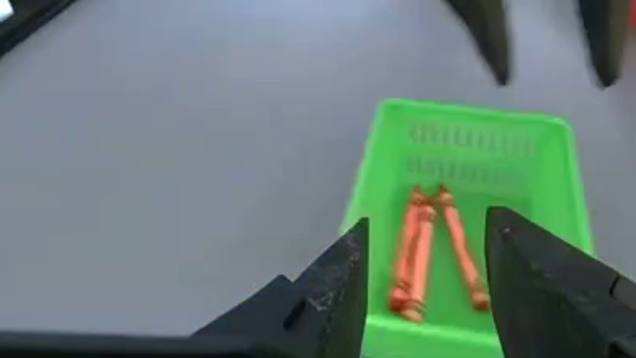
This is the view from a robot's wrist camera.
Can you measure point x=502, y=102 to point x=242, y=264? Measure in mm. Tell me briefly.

Around 237 millimetres.

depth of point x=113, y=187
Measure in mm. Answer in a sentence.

The camera is 356 millimetres from point x=113, y=187.

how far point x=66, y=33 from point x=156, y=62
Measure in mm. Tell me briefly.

105 millimetres or so.

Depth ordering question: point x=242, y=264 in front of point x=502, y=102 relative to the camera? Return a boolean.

True

